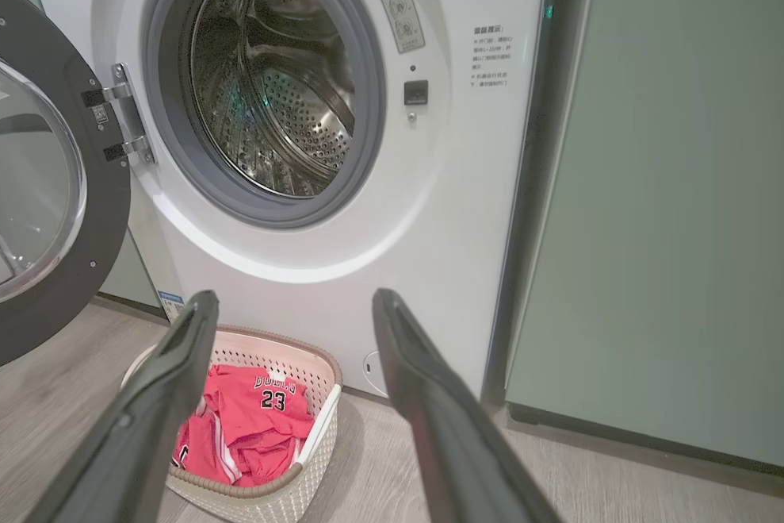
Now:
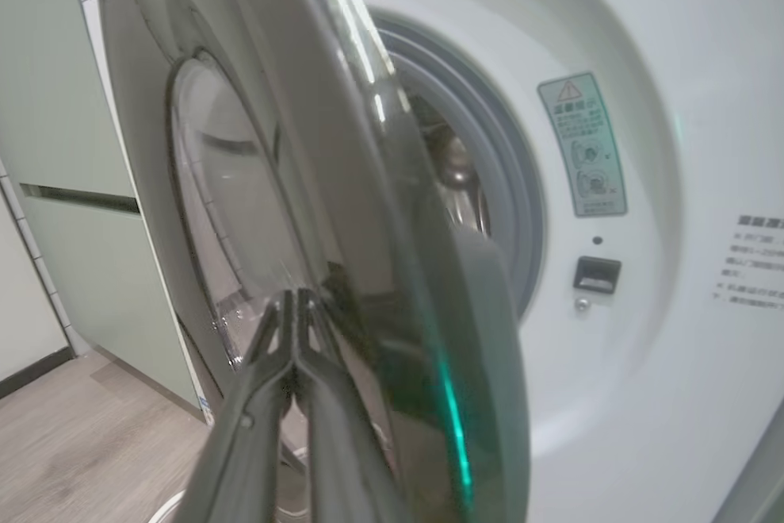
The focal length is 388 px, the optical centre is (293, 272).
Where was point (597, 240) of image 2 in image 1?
[412, 67]
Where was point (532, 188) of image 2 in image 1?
[372, 38]
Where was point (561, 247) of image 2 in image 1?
[394, 78]
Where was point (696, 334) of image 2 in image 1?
[468, 114]
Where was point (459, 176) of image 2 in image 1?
[329, 41]
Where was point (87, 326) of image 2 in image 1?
hidden
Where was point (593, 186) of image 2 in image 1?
[405, 30]
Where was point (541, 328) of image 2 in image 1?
[392, 142]
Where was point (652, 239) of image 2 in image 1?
[440, 59]
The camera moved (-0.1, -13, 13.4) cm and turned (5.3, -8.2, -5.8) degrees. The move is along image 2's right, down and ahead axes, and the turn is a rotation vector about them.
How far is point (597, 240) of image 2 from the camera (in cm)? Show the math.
Same point in image 1: (412, 67)
Lens distortion: small
Corrected for the turn = (412, 67) rotated by (-5.3, 8.2, 5.8) degrees = (488, 116)
Shift in y = 116 - 240 = -124 px
Pixels from centre = 116 - 272 = -156 px
Depth = (focal length * move down - pixels from centre * move ahead) / shift = (388 * (-13) - (-156) * 13.4) / (-124) = (-5044 - (-2090.4)) / (-124) = -2953.6 / (-124) = 23.8 cm
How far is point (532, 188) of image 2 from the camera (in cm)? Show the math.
Same point in image 1: (372, 38)
Lens distortion: small
Corrected for the turn = (372, 38) rotated by (-5.3, 8.2, 5.8) degrees = (448, 87)
Shift in y = 87 - 188 = -101 px
Pixels from centre = 87 - 272 = -185 px
Depth = (focal length * move down - pixels from centre * move ahead) / shift = (388 * (-13) - (-185) * 13.4) / (-101) = (-5044 - (-2479)) / (-101) = -2565 / (-101) = 25.4 cm
